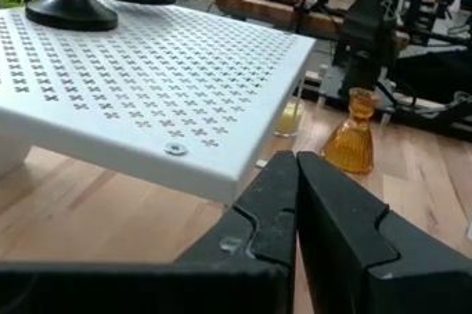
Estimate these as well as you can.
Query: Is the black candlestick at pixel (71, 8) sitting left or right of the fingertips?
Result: Left
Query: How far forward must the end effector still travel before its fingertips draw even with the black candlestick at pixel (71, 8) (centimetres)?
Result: 23.6 cm
